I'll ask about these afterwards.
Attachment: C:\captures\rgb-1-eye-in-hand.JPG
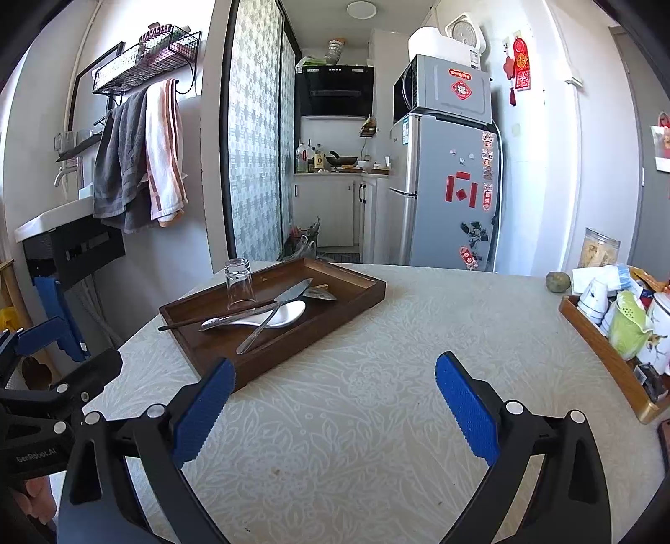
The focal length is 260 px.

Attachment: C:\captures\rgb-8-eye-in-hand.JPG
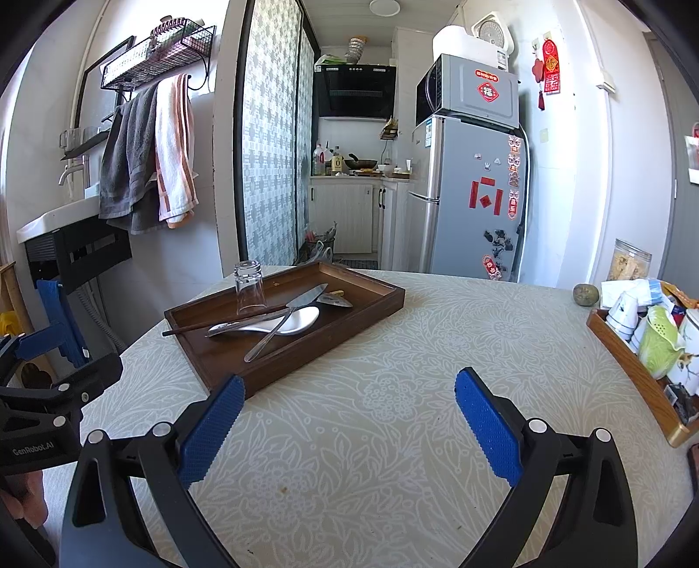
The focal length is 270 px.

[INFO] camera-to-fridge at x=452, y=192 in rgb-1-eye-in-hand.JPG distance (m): 0.836
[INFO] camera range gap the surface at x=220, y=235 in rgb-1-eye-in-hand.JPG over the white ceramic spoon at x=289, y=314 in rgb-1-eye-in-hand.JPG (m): 0.500
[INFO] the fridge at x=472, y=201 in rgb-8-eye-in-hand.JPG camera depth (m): 0.828
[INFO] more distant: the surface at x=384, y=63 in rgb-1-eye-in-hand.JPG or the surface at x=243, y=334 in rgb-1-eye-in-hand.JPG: surface at x=384, y=63 in rgb-1-eye-in-hand.JPG
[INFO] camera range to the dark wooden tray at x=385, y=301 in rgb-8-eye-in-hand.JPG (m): 0.335
